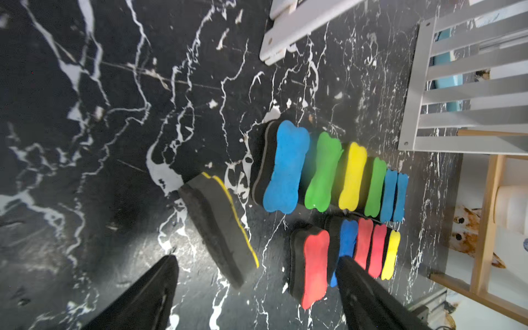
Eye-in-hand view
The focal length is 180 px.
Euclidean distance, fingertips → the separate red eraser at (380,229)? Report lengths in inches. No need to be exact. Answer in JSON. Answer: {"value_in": 9}
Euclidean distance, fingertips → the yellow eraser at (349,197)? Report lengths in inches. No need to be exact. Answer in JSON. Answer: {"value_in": 6}
